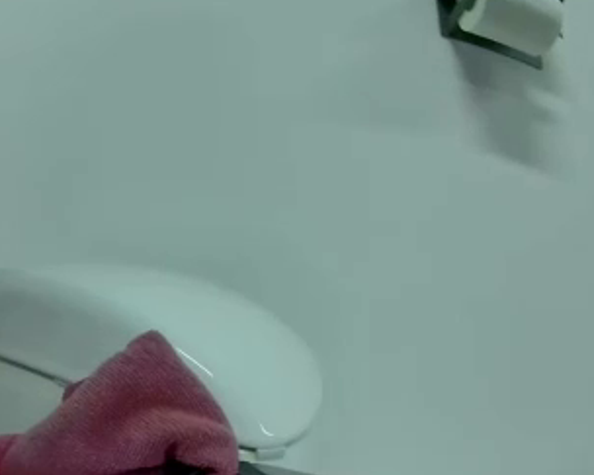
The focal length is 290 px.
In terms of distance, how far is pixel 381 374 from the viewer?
0.385 metres

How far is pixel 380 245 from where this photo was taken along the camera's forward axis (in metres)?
0.395

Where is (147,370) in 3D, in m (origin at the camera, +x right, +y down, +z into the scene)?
(-0.054, 0.048, 0.091)

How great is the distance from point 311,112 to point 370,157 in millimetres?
95

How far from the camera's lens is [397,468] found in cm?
37.4

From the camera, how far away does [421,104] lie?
40.3 centimetres

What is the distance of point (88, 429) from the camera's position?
0.072 metres

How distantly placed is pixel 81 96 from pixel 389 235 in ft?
1.738

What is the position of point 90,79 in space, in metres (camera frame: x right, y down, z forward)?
(-0.322, -0.292, 0.419)

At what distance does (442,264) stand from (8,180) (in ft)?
2.464

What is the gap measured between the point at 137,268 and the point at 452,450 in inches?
22.19

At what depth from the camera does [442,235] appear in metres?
0.394

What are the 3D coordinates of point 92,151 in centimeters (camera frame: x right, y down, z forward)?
(-31.4, -15.7, 41.2)

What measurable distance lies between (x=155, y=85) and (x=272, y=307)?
1.238 ft

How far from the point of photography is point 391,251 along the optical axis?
15.52 inches

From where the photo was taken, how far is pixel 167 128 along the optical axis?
1.346 feet

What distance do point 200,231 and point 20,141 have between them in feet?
1.392

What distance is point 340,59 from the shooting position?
0.409 m
